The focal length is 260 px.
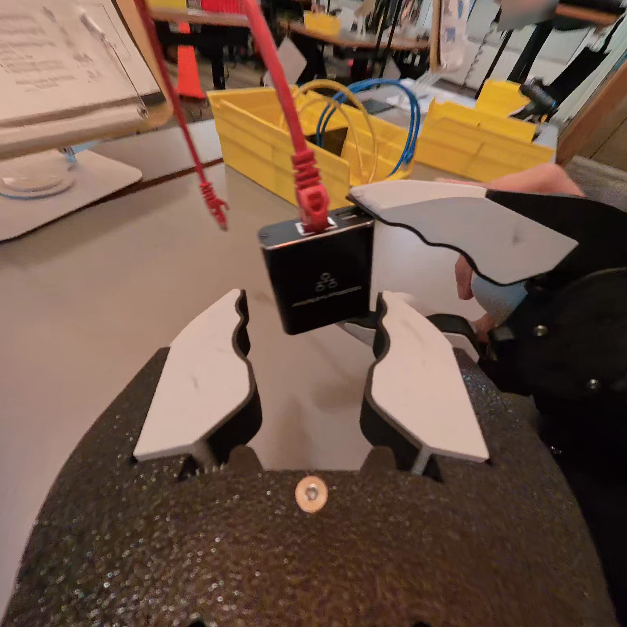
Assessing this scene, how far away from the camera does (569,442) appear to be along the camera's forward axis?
0.23 m

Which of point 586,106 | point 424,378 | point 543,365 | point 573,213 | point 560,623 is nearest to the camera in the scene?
point 560,623

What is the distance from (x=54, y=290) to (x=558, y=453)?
508 mm

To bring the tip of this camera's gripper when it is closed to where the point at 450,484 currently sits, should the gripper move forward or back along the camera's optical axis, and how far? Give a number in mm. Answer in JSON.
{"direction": "back", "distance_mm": 89}

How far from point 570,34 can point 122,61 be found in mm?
6467

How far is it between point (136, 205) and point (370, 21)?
4.01 meters

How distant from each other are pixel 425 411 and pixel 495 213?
0.09m

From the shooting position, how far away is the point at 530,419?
10.33 inches

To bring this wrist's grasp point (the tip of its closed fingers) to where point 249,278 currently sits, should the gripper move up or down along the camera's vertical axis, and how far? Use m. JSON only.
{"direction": "up", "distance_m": 0.032}

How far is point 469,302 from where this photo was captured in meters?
0.35

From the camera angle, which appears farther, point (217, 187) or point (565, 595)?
point (217, 187)

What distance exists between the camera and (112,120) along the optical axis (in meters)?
0.30

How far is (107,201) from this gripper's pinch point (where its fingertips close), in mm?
394

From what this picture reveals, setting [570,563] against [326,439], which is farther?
[326,439]

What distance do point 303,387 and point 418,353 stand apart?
6.73 inches

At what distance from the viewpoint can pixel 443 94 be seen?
131.6 cm

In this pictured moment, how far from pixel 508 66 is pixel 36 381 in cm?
696.3

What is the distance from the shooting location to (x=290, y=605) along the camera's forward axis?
0.04m

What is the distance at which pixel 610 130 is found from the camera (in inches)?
134.59

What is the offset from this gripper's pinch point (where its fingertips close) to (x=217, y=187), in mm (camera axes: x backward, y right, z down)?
(-294, -159, -198)

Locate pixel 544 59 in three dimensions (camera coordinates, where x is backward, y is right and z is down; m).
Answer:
(-4.086, 3.594, -3.949)

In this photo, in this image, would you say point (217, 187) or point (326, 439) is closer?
point (326, 439)

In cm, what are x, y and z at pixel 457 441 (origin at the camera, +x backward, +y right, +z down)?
(-6.2, 3.4, 3.0)

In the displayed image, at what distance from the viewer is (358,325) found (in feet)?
0.50

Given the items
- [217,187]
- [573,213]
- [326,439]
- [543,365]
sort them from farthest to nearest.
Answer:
1. [217,187]
2. [326,439]
3. [543,365]
4. [573,213]

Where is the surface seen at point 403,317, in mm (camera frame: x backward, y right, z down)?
(-104, 36, 1)

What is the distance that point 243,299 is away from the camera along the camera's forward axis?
0.388 ft
